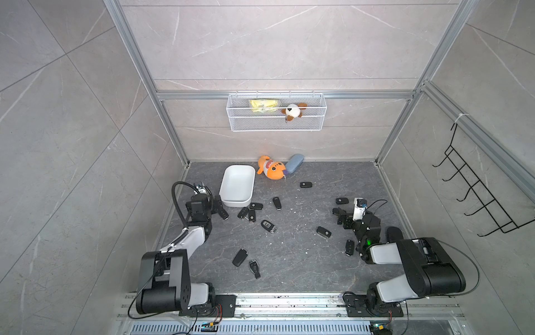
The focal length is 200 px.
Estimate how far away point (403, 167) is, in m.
1.062
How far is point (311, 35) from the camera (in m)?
0.764
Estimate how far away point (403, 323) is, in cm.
71.1
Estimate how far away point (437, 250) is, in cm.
48.7
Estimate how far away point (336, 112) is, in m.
1.024
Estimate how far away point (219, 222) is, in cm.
97.4
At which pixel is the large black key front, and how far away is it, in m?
(240, 256), 0.867 m
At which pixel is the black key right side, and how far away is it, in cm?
(341, 200), 104.5 cm
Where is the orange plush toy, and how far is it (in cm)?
(272, 169), 107.4 cm
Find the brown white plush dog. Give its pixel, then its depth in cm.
(292, 110), 87.3 cm
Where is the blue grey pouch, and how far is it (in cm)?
(295, 161), 119.5 cm
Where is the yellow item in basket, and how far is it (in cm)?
(256, 105), 85.9 cm
